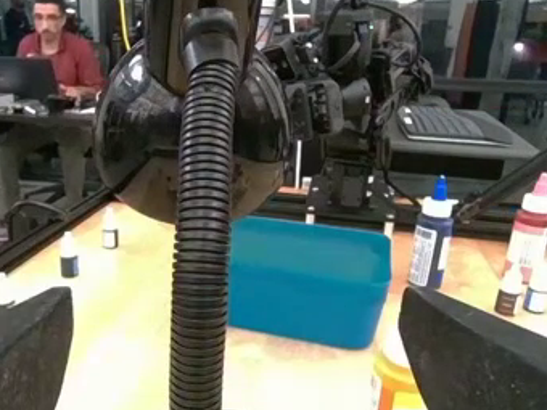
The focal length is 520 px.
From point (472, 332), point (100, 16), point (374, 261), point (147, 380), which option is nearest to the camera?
point (472, 332)

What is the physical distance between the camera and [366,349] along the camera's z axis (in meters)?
0.46

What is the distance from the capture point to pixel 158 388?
0.37 m

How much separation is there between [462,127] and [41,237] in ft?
3.12

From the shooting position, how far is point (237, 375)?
400mm

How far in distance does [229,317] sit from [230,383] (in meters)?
0.09

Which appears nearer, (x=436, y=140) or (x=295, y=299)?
(x=295, y=299)

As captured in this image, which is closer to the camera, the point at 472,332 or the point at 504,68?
the point at 472,332

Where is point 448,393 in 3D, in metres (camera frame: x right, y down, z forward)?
(0.030, 0.033, 0.095)

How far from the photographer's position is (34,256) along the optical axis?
56.9 cm

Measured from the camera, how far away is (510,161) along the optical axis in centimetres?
101.9

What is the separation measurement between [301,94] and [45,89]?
6.174ft

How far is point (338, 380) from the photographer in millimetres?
409

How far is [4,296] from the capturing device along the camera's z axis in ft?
1.50

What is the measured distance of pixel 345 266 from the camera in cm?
54.5

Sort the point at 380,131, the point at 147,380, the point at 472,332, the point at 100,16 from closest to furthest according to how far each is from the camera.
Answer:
the point at 472,332
the point at 147,380
the point at 380,131
the point at 100,16

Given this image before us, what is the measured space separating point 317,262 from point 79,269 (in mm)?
258

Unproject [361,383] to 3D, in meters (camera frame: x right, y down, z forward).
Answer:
(0.066, 0.138, 0.410)

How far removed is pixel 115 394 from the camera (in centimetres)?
36.1

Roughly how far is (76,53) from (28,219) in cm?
200.2

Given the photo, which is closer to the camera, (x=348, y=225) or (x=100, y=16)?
(x=348, y=225)

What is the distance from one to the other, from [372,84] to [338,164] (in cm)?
13.0

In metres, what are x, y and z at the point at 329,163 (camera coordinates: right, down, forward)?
(0.075, -0.059, 0.763)
